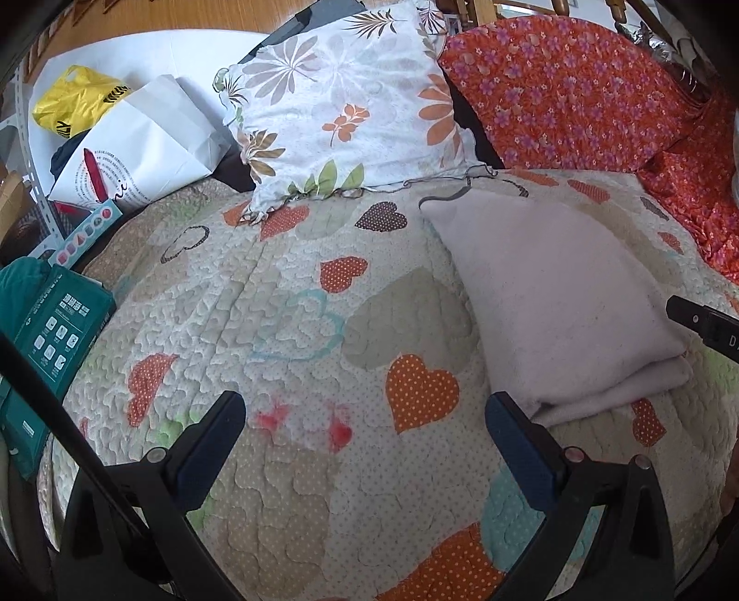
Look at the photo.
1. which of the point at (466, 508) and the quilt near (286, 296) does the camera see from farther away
the quilt near (286, 296)
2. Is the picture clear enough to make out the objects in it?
Yes, it is fairly clear and evenly lit, though the corners are dark.
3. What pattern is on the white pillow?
It is printed with flowers and leaves in orange, brown, grey and green.
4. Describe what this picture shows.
A two-jawed gripper is over a bed with a patterned quilt, a folded pale pink cloth, floral pillows or fabric at the back, and bags and a teal package on the left.
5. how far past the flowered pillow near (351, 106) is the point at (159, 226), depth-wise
10.2 centimeters, approximately.
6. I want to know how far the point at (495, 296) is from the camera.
19.2 centimeters from the camera.
